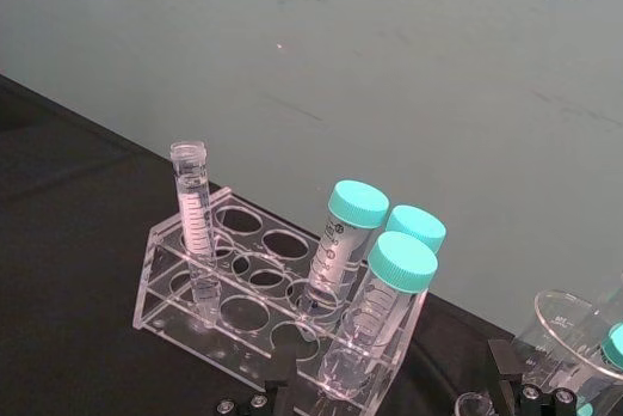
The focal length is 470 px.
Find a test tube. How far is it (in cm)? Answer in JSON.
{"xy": [187, 153], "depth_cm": 24.8}
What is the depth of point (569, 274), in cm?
75.0
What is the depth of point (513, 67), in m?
0.664
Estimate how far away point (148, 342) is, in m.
0.280
